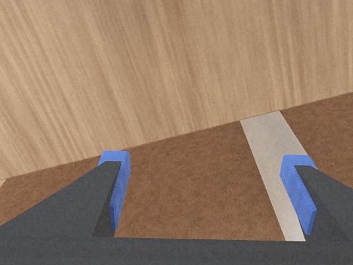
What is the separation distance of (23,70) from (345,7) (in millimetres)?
209

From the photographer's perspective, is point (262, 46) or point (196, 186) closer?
point (262, 46)

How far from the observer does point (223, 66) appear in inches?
8.79

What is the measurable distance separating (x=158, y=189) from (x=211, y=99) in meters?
0.466

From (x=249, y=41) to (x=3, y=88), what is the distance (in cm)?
16.7

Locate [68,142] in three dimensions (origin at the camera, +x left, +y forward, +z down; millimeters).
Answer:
(80, 251, 8)

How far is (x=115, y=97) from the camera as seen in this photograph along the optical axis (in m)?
0.234

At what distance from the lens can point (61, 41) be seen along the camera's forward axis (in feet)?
0.705

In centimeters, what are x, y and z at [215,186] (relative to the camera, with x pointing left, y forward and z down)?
(-7.2, 63.3, 10.2)

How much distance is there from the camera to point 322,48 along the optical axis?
218 millimetres

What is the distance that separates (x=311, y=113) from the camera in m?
0.760

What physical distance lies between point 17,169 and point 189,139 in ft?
1.872

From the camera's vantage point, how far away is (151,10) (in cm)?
20.6

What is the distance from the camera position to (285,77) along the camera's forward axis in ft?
0.746

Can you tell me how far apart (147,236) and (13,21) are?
0.439m

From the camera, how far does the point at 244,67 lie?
22.4 centimetres

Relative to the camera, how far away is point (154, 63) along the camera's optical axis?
0.222m

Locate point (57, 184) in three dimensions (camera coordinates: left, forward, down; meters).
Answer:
(0.283, 0.803, 0.124)

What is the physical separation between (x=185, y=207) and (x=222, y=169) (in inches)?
4.59
